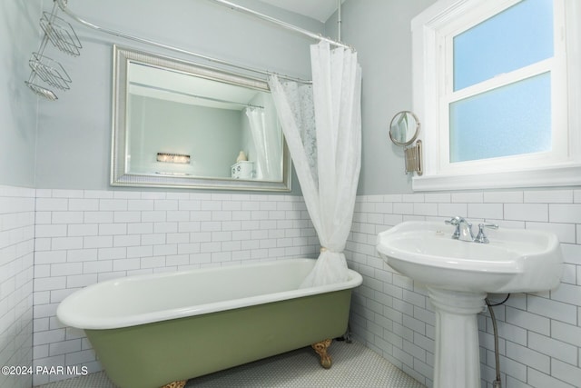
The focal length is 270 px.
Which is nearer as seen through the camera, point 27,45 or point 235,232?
point 27,45

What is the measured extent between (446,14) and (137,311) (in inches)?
104

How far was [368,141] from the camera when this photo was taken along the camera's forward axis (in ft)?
6.89

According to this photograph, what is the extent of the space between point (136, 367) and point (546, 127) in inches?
88.0

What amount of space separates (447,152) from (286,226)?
4.46ft

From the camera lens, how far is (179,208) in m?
2.00

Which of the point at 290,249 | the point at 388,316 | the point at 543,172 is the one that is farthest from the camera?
the point at 290,249

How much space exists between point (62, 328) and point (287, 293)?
143 centimetres

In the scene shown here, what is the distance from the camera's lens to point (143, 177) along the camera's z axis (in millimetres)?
1889

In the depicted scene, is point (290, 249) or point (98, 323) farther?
point (290, 249)

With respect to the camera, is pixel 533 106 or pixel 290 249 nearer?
pixel 533 106

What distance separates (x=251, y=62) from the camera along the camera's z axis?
227 centimetres

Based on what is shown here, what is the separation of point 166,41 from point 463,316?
2480 millimetres

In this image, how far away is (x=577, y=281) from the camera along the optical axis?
1.06m

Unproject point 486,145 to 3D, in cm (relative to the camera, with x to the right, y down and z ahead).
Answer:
(109, -27, 150)

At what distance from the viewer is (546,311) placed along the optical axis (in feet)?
3.77

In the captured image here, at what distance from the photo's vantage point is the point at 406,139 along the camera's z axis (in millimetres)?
1745

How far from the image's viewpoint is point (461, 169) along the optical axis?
5.16 feet

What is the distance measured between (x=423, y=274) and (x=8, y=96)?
79.6 inches

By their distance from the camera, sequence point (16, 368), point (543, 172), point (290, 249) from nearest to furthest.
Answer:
point (543, 172), point (16, 368), point (290, 249)

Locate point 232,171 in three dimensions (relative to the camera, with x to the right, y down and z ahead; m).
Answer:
(-0.47, -0.19, 2.21)

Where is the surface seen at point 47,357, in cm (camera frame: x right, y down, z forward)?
(-148, 100, 164)

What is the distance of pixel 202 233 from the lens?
6.81 feet
